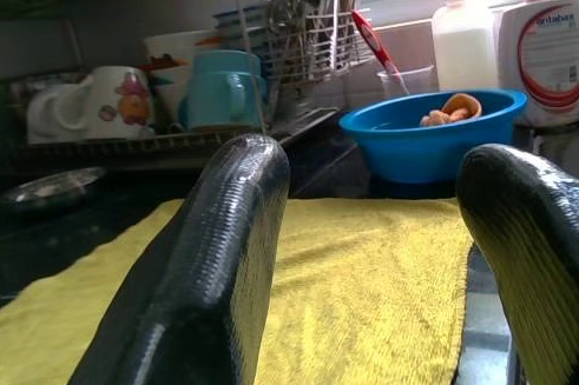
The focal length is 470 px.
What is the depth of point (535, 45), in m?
0.488
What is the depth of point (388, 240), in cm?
30.2
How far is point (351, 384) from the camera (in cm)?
18.6
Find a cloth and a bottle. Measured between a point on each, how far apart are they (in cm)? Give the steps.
Cloth: at (362, 336), depth ≈ 21.4 cm
Bottle: at (462, 24), depth ≈ 53.5 cm
Offset across the image ≈ 24.5 cm
Depth offset = 53.5 - 21.4 = 32.1 cm
Distance = √(offset across the image² + depth offset²) = √(24.5² + 32.1²) = 40.4 cm
